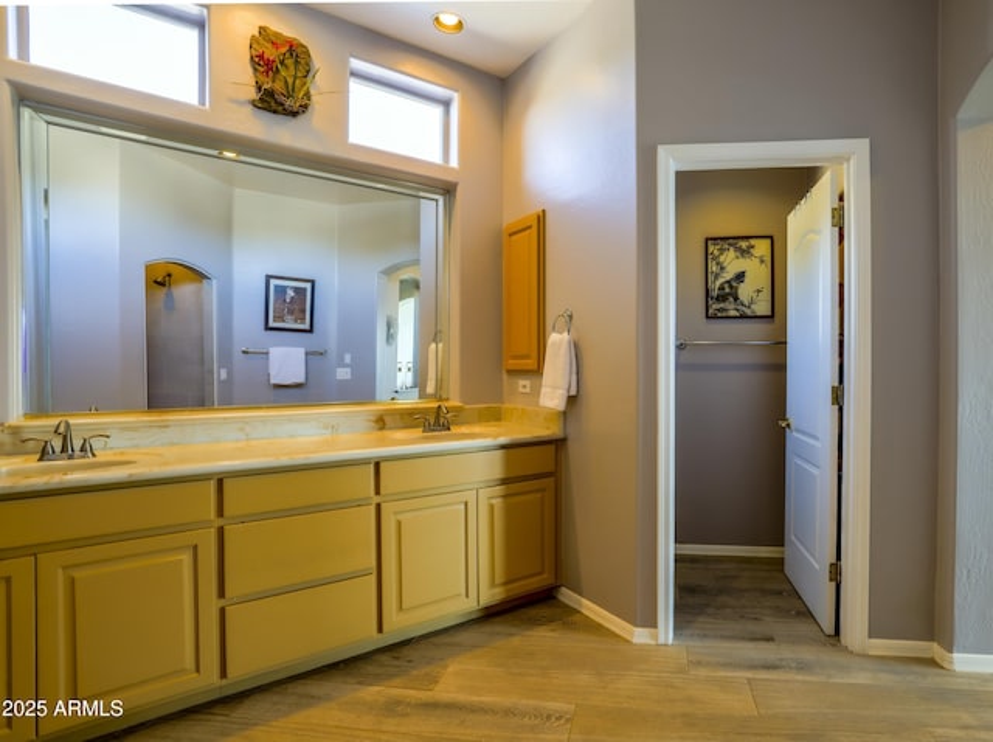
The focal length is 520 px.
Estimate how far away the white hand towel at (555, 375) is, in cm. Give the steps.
Endpoints: (565, 331), (557, 410)
Real size ~ 38.4 cm
Size in the image = sqrt((565 - 557)**2 + (410 - 331)**2) = 79 px
Depth = focal length * real size / size in the image = 520 * 38.4 / 79 = 252.8 cm
